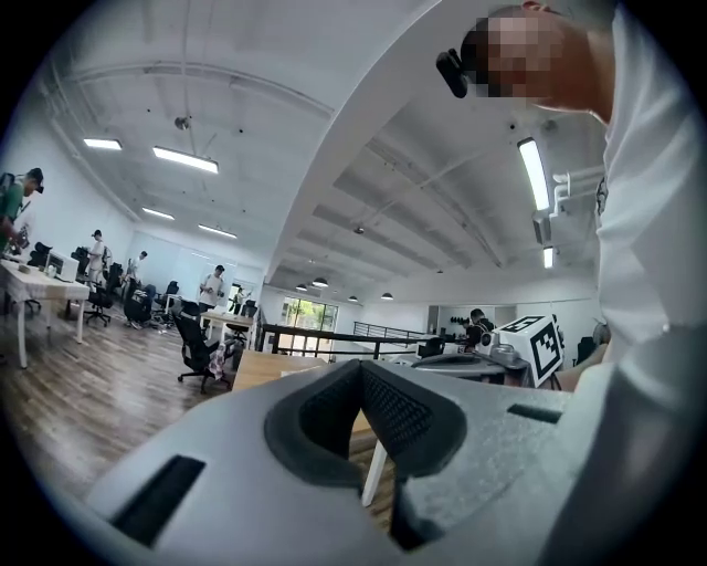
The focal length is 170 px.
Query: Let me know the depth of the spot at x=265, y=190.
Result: Approx. 3.38 metres
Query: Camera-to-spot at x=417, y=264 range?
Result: Approx. 6.38 metres
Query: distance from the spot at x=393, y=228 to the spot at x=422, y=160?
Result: Approx. 2.40 metres
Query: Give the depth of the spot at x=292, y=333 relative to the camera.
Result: Approx. 1.73 metres
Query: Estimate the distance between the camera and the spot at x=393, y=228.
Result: Approx. 4.41 metres
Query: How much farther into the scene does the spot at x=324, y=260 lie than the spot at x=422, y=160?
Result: Approx. 4.80 metres
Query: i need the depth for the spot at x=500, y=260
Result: Approx. 4.05 metres
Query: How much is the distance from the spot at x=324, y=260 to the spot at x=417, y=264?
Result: Approx. 3.76 metres
